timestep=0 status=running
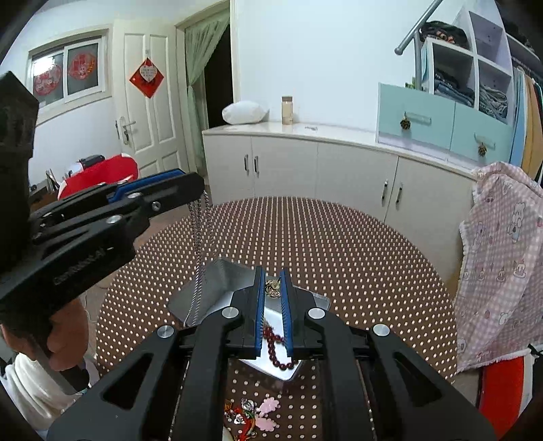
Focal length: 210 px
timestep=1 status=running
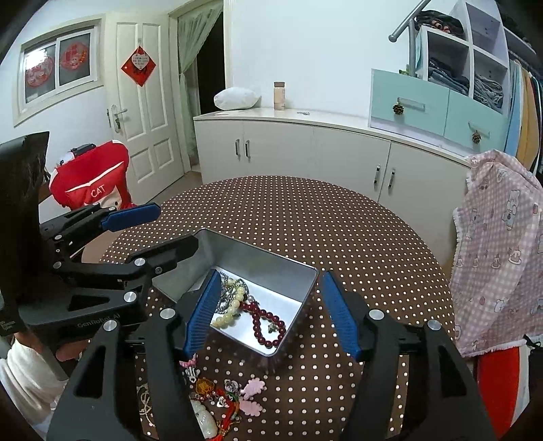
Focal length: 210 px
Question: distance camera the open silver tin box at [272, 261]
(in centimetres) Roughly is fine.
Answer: 21cm

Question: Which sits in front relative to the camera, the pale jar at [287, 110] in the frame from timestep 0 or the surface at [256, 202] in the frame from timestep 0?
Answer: the surface at [256, 202] in the frame from timestep 0

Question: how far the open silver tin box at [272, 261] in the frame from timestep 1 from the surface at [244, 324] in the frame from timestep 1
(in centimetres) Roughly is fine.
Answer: 8cm

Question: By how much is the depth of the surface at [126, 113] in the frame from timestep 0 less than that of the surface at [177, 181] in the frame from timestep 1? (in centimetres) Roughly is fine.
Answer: 90cm

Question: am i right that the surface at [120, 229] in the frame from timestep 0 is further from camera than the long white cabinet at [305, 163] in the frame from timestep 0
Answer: no

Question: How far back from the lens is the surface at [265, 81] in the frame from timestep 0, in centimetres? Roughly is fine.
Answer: 131cm

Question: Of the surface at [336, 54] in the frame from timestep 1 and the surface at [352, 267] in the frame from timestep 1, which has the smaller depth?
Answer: the surface at [352, 267] in the frame from timestep 1

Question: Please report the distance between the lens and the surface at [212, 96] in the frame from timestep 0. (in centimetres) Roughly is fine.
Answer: 207cm

